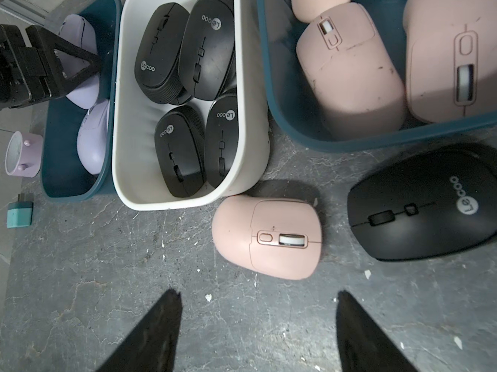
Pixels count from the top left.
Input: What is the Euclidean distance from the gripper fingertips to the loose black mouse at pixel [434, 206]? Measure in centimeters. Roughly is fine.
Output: roughly 12 cm
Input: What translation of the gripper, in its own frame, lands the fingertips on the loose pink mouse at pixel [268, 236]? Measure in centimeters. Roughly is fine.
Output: right by 1 cm, down by 5 cm, forward by 9 cm
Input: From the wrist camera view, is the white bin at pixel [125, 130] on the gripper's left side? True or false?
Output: true
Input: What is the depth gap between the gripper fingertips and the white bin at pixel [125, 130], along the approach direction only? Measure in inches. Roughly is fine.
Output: roughly 7 in
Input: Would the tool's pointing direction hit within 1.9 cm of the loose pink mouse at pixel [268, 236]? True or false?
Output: false
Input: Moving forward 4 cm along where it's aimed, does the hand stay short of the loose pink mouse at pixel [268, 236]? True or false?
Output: true
